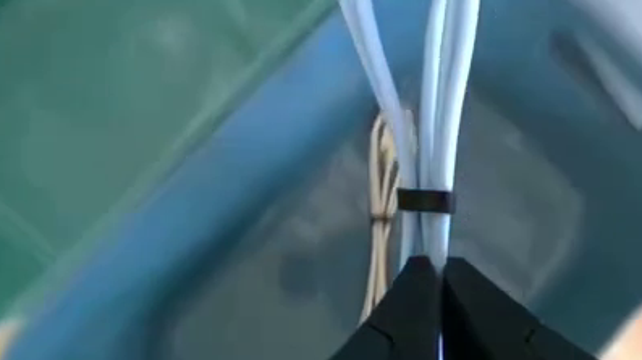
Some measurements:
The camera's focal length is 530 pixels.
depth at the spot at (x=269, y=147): 0.235 m.
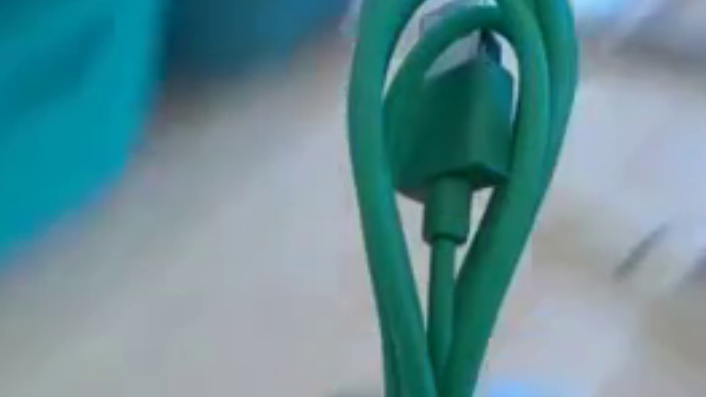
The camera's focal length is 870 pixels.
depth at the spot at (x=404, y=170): 0.113 m.
